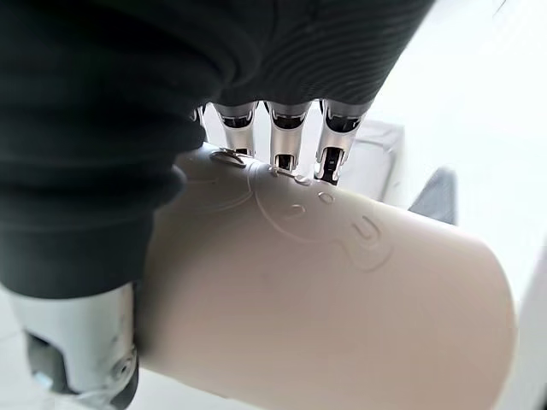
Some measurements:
Could you check if point (x=153, y=235) is closer to the camera than 4 cm? Yes or no?
Answer:
no
Quick check: how far is point (x=153, y=235) from point (x=200, y=313)? Tell me briefly.
Answer:
Roughly 2.8 cm.
Where along the depth axis is point (x=142, y=318), counting from the camera? Tell me briefly.
Answer:
Estimated at 8.2 cm.
distance camera point (x=200, y=313)
Answer in a sentence.
Answer:
The depth is 8.0 cm.
Q: distance between point (x=292, y=369) and point (x=484, y=157)? Tell me briefly.
Answer:
About 30.6 cm apart.
